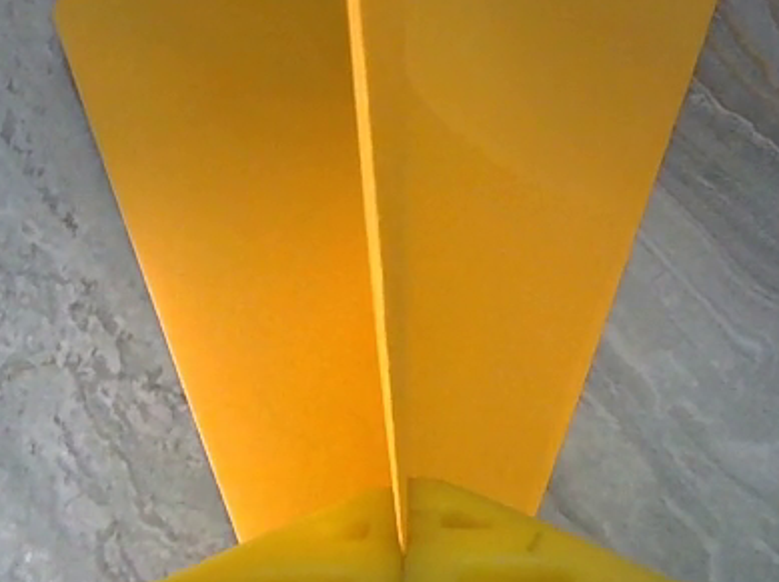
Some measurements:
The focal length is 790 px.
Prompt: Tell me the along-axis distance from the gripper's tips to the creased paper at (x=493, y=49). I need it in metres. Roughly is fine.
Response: Around 0.05 metres forward.

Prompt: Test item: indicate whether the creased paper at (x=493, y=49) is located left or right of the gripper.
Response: My answer: right.

